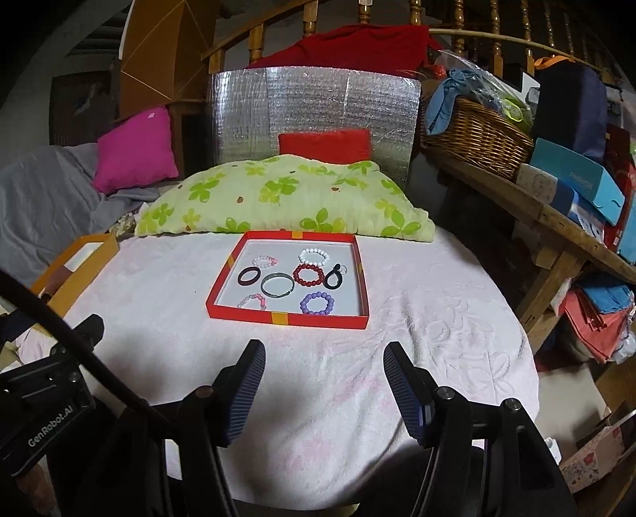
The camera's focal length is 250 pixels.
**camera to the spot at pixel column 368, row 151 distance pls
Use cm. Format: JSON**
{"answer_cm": 99}

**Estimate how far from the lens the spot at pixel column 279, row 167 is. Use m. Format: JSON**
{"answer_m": 0.72}

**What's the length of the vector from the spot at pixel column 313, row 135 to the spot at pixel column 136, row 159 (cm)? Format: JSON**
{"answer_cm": 77}

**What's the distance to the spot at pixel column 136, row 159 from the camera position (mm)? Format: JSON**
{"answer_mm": 653}

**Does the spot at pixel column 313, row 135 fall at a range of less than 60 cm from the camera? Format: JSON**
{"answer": false}

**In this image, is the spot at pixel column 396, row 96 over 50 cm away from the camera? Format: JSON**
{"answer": true}

